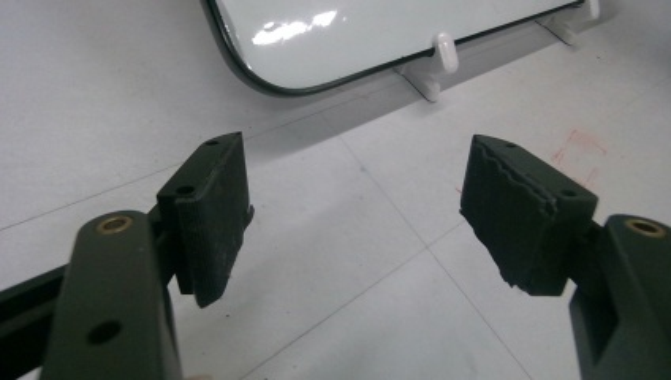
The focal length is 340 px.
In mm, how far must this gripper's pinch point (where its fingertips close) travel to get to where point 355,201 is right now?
60

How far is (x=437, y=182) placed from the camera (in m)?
0.183

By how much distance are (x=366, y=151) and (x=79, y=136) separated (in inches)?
5.33

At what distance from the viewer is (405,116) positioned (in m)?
0.205

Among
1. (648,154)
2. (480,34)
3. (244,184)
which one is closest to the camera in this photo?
(244,184)

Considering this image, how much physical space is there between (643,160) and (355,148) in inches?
8.00

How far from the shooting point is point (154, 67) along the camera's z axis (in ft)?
0.603

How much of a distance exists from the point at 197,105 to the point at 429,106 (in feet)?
0.444

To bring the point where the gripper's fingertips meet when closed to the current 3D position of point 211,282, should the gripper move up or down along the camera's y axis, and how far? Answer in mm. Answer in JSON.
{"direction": "down", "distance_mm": 27}

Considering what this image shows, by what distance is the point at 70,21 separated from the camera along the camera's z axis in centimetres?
18.8

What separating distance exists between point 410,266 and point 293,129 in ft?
0.299

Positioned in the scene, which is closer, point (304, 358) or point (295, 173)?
point (304, 358)

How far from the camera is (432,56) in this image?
0.637ft

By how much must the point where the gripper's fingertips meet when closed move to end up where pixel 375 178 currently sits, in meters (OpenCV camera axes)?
(0.016, -0.002, 0.069)

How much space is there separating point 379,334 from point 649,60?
35.9 cm

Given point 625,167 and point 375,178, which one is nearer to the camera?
point 375,178

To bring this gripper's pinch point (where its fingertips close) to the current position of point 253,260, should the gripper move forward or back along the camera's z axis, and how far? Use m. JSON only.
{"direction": "forward", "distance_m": 0.033}

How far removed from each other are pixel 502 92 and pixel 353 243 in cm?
16.3

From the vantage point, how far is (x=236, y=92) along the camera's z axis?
0.187m

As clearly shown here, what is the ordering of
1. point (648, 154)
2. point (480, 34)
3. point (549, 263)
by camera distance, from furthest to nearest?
point (648, 154) → point (480, 34) → point (549, 263)

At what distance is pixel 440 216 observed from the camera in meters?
0.172

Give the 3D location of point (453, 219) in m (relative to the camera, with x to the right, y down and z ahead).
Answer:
(0.059, 0.015, 0.173)

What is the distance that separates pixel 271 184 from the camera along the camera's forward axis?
0.161m

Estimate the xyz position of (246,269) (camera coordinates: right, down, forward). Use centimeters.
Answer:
(-3.6, 3.2, 13.8)

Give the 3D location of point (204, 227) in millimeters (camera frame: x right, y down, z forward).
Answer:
(-29, 8, 77)

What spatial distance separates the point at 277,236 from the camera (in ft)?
0.487
